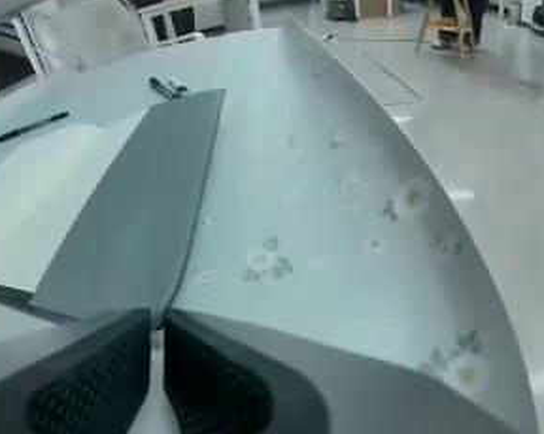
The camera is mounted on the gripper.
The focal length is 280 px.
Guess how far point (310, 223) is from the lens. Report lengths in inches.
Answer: It's about 6.7 inches away.
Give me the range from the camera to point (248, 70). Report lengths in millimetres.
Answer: 370 millimetres from the camera.
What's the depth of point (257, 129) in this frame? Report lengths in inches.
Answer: Its depth is about 9.9 inches.
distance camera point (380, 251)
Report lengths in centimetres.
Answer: I'd say 15.2 centimetres.
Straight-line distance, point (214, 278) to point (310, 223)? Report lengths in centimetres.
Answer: It's about 6.2 centimetres.
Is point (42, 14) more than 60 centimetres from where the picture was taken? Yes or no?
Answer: Yes.
